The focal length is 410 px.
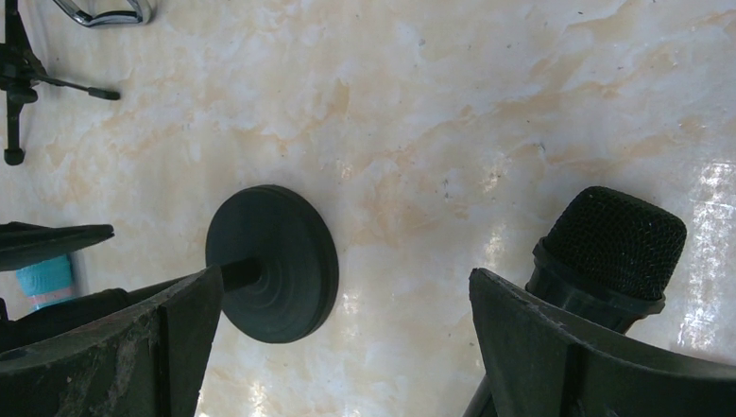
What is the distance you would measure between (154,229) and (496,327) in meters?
0.320

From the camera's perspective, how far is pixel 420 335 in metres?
0.239

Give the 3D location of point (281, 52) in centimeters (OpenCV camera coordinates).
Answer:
(-5.6, -10.1, 26.5)

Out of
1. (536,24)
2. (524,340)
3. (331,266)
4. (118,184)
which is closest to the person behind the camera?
(524,340)

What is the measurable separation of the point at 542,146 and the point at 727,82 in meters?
0.070

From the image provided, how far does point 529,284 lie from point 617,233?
0.135ft

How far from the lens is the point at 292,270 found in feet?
0.850

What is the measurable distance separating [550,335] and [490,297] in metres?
0.038

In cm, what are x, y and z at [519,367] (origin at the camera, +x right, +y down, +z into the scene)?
(3.9, 4.1, 10.5)

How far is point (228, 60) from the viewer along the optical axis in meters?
0.287

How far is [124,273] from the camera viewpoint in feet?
1.242

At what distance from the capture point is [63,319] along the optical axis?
17.2cm

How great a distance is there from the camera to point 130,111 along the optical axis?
1.138ft

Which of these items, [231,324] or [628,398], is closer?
[628,398]

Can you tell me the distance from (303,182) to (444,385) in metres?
0.151

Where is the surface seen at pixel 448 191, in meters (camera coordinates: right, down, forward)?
(0.043, -0.009, 0.222)

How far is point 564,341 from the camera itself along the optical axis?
0.084 meters

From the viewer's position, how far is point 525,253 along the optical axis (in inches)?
8.13

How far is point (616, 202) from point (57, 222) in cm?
51.2

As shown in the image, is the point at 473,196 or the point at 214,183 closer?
the point at 473,196

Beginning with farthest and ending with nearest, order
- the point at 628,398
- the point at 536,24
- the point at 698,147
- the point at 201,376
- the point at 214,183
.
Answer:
the point at 214,183 > the point at 536,24 > the point at 698,147 > the point at 201,376 > the point at 628,398

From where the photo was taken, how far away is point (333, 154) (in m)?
0.255

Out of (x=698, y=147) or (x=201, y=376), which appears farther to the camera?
(x=698, y=147)
